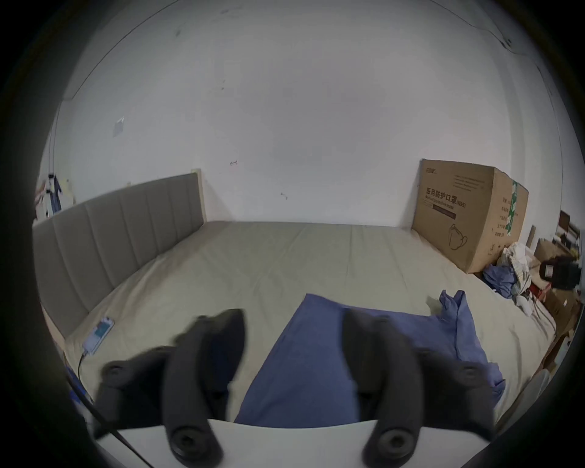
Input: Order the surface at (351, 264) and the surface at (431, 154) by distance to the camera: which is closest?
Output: surface at (351, 264)
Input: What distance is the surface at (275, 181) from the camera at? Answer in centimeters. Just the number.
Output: 105
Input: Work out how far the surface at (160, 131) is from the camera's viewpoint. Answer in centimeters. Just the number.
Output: 93
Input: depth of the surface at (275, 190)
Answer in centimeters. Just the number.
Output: 107
